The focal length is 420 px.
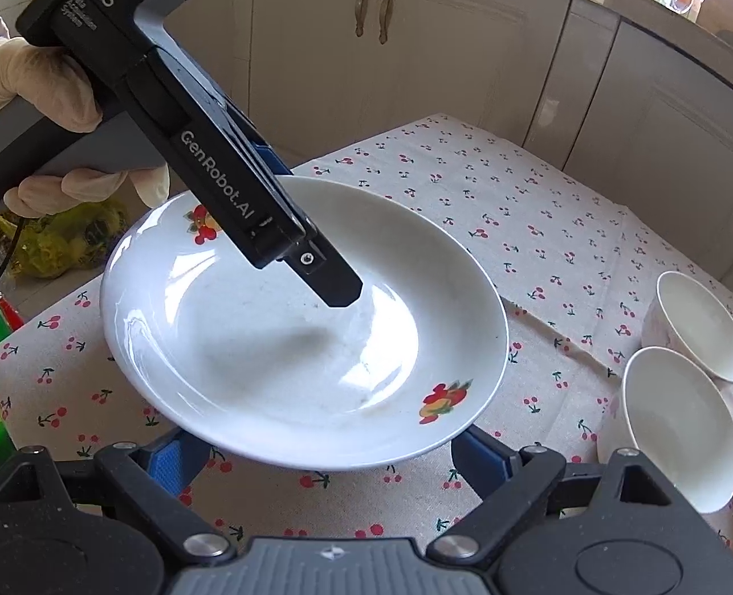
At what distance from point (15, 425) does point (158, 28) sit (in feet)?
0.72

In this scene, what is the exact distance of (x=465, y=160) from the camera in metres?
0.45

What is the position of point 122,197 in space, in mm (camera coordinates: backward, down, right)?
(-1181, -335, -778)

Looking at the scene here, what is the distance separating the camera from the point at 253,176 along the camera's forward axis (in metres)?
0.12

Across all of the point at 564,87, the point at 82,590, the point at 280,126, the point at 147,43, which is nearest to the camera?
the point at 82,590

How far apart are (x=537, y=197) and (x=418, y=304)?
0.30 meters

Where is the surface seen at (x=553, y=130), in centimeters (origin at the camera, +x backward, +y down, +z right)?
(-67.0, -30.2, 33.8)

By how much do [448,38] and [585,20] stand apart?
0.27 meters

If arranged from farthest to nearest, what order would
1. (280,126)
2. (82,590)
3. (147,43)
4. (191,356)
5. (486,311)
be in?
(280,126) > (486,311) > (191,356) > (147,43) > (82,590)

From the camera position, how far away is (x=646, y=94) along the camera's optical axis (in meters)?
0.53

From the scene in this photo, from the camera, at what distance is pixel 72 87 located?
11.8cm

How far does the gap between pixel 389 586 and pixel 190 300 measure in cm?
13.8

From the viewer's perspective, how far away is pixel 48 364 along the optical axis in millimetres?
202

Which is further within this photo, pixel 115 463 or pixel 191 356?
pixel 191 356

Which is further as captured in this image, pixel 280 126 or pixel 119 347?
pixel 280 126

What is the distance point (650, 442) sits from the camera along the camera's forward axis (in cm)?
22.7

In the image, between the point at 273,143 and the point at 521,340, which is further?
the point at 273,143

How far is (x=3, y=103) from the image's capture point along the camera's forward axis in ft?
0.39

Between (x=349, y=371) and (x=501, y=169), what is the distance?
371 mm

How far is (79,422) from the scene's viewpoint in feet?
0.60

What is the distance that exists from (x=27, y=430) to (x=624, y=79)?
0.84 m

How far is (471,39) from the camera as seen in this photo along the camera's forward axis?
0.66 m

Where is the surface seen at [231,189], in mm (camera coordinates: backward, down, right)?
(-123, -34, -41)
